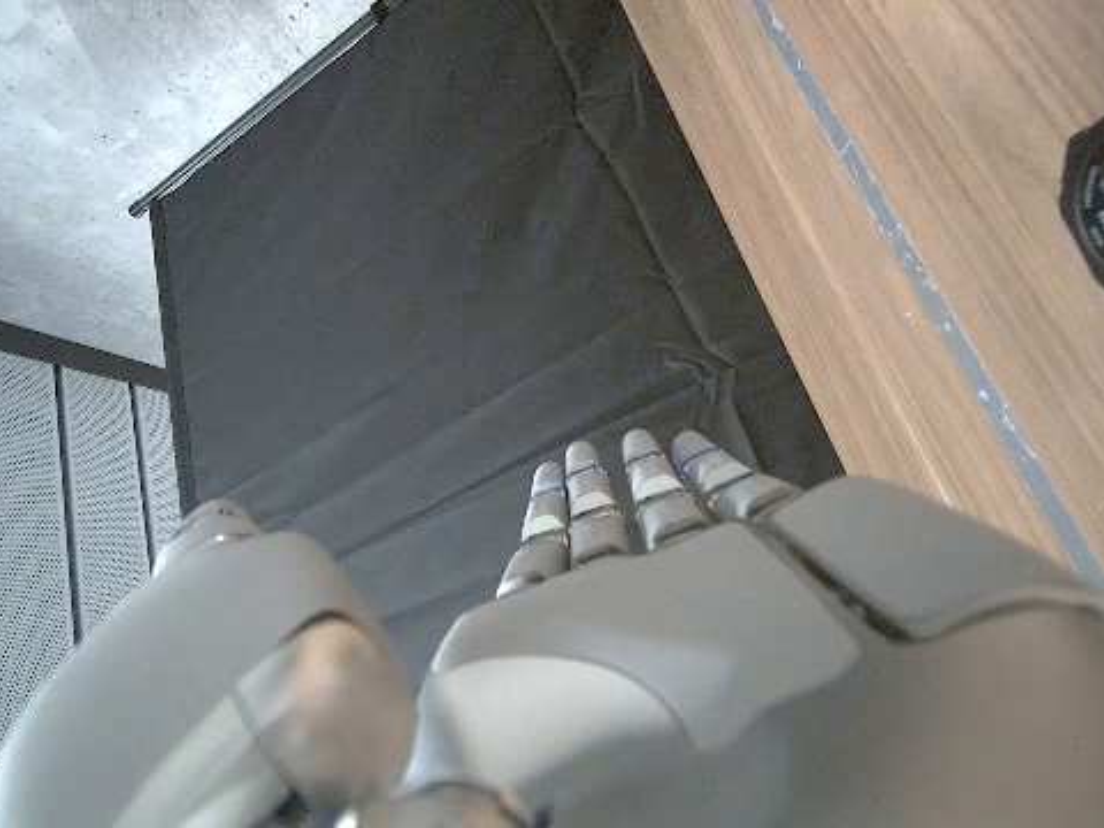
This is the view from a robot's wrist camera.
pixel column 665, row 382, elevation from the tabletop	0.13 m
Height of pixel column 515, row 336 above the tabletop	0.27 m
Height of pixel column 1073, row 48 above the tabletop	0.00 m
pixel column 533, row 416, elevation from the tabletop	0.28 m
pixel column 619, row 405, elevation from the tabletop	0.18 m
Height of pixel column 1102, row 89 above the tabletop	0.00 m
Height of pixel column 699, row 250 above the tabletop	0.04 m
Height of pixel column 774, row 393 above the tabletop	0.03 m
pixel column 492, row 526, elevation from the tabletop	0.37 m
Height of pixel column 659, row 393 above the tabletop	0.14 m
